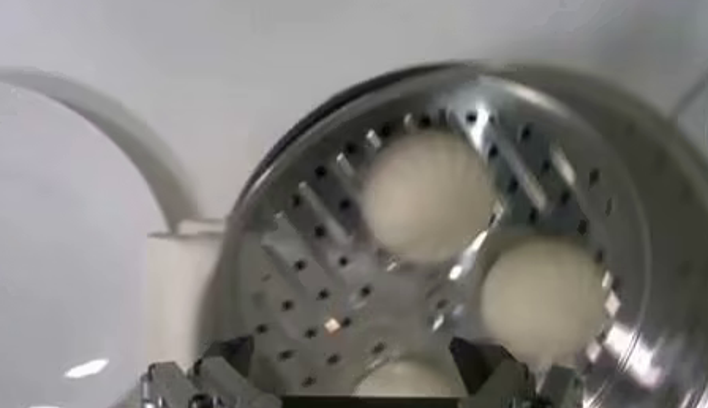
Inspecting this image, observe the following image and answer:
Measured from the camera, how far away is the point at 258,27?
1.400 feet

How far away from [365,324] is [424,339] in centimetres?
4.1

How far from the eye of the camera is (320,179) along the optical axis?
0.314 meters

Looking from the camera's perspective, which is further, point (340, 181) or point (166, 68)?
point (166, 68)

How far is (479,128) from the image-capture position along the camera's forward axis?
1.046 ft

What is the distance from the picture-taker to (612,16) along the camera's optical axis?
460 millimetres

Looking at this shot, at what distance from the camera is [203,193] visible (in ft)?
1.480

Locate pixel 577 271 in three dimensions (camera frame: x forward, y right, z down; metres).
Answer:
(0.309, 0.131, 0.040)

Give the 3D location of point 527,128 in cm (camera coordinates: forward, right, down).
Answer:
(32.1, 10.5, -4.5)

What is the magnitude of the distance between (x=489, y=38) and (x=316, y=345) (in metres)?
0.295

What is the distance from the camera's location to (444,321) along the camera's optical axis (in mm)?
345

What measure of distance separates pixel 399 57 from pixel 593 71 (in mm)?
174

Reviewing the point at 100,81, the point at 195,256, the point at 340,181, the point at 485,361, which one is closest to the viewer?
the point at 485,361

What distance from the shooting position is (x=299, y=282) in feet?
1.075

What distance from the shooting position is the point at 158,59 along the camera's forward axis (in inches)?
16.63

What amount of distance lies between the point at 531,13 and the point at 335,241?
0.906ft

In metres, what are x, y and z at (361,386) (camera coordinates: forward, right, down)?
(0.339, 0.004, 0.121)

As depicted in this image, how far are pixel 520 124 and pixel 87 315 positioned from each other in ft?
1.311

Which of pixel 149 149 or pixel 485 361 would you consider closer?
pixel 485 361

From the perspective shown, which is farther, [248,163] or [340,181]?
[248,163]

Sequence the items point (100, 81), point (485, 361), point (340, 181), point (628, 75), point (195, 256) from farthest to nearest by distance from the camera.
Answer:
point (628, 75)
point (100, 81)
point (340, 181)
point (195, 256)
point (485, 361)

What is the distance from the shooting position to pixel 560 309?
0.304m

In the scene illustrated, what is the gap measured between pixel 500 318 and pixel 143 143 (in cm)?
31.8
